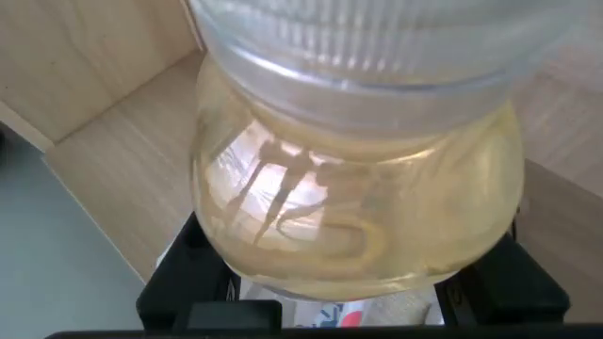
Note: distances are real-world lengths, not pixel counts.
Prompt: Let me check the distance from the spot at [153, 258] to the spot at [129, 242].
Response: 0.044 m.

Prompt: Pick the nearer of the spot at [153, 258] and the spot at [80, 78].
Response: The spot at [153, 258].

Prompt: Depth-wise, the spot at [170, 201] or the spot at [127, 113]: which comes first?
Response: The spot at [170, 201].

